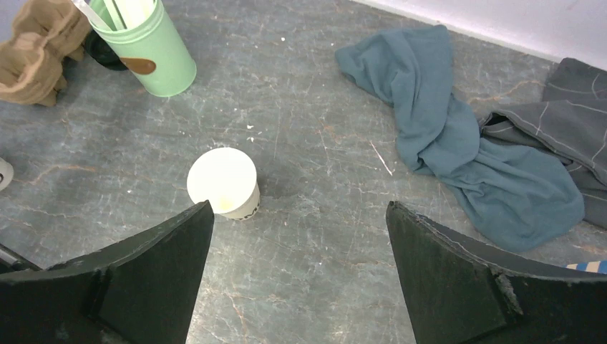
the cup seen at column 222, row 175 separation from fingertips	266 mm.
